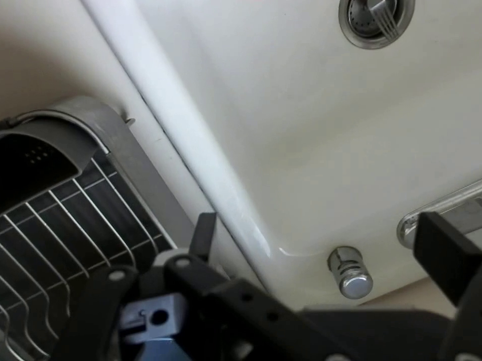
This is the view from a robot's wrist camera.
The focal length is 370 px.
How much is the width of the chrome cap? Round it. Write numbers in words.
Four centimetres.
